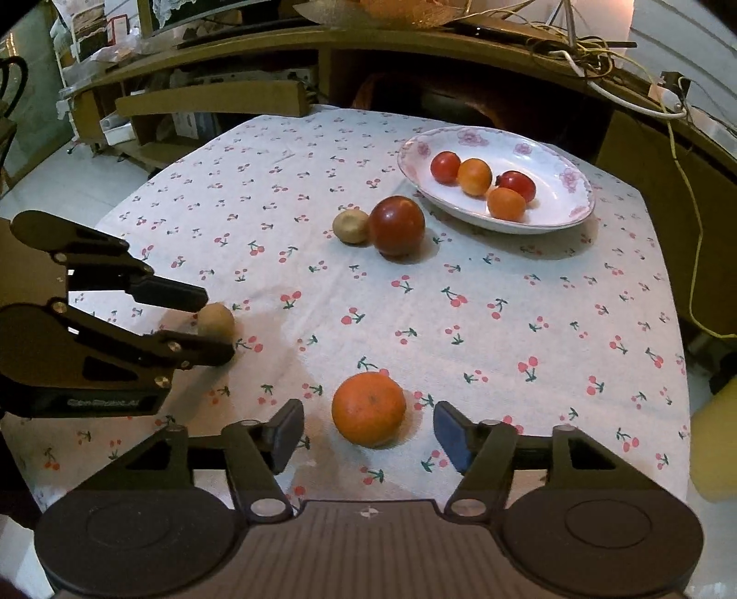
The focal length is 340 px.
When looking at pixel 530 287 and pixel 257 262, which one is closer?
pixel 530 287

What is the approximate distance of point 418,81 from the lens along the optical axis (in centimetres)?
41.9

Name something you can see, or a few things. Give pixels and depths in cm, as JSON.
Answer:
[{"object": "tan fruit", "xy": [216, 320], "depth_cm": 19.0}, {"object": "orange", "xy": [368, 409], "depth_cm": 13.3}]

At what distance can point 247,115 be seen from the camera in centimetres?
66.5

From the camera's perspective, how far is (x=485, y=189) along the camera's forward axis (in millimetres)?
266

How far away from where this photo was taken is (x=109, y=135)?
2.554 feet

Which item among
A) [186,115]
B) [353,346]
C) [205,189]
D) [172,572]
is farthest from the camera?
[186,115]

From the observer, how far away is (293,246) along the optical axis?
25.5cm

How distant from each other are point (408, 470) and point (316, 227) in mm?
197

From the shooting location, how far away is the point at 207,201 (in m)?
0.301

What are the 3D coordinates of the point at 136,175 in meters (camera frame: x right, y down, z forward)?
(-0.813, -0.515, 0.892)

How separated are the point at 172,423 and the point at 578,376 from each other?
0.243 m

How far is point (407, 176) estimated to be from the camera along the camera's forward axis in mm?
254

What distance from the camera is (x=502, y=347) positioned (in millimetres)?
195

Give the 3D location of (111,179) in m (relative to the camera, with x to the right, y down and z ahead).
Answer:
(-0.962, -0.535, 0.910)

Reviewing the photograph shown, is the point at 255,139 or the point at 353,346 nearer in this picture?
the point at 353,346

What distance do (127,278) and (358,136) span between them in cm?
32.2

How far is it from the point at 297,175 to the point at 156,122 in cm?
82.2
